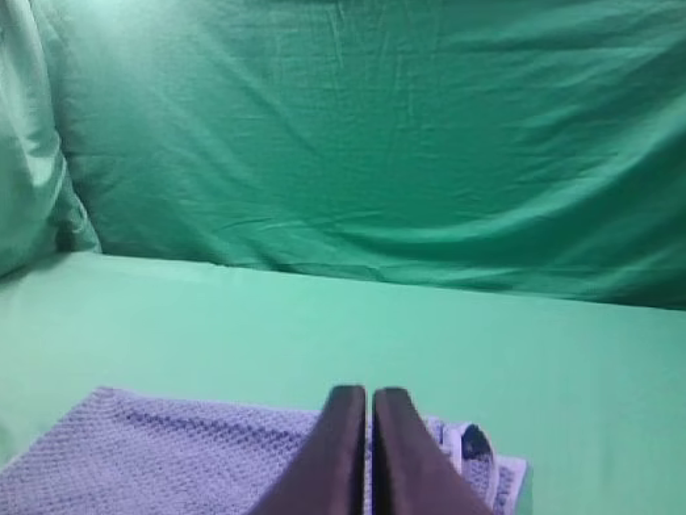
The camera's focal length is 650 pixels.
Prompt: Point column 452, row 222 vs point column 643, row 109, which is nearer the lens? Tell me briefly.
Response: Point column 643, row 109 is closest.

